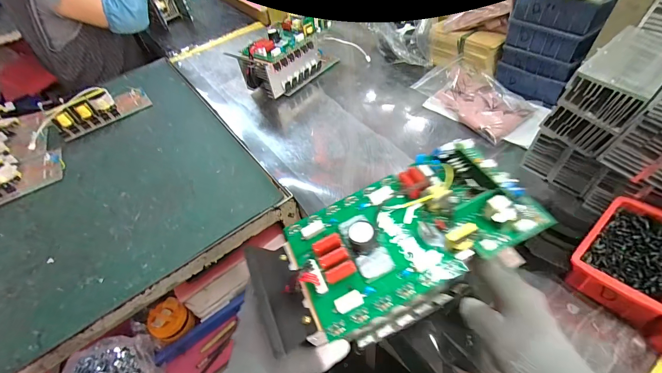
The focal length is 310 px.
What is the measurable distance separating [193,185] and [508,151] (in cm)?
60.5

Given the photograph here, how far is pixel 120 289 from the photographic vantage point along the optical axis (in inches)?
18.12

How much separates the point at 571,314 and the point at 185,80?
95.2 centimetres

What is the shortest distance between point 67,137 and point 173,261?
0.470 metres

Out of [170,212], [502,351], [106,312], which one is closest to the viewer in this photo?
[502,351]

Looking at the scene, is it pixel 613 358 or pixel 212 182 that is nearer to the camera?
pixel 613 358

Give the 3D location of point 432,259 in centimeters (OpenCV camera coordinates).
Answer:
(9.2, 6.5, 27.7)

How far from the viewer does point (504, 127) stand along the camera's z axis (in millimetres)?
568

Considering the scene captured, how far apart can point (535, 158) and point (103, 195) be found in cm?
78.4

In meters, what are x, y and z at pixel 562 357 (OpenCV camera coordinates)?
(0.178, 0.132, 0.237)

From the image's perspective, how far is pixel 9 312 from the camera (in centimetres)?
46.6

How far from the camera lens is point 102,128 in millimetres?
734

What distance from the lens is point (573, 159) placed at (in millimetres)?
461

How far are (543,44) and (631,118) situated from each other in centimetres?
27.8

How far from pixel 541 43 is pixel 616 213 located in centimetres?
34.1

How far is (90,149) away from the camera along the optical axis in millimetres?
692

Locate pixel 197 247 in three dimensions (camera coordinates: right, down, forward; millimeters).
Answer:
(-219, 100, 501)

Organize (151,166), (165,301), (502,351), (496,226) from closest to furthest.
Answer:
(502,351) < (496,226) < (151,166) < (165,301)

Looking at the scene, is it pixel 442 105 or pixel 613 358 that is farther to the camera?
pixel 442 105

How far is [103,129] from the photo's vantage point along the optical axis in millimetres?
735

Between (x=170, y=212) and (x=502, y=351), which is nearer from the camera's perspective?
(x=502, y=351)

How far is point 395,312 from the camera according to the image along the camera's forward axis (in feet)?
1.103

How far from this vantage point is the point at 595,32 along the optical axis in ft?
1.625
